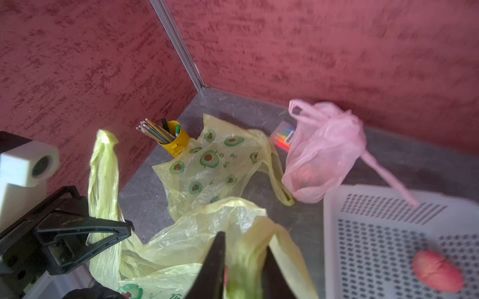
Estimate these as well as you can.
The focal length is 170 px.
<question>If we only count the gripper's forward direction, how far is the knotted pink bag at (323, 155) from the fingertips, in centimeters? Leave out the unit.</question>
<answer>26.9</answer>
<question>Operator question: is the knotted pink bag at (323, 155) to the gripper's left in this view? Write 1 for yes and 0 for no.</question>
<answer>0</answer>
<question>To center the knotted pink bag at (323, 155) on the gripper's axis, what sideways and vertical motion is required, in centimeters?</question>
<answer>right 19.3 / down 9.7</answer>
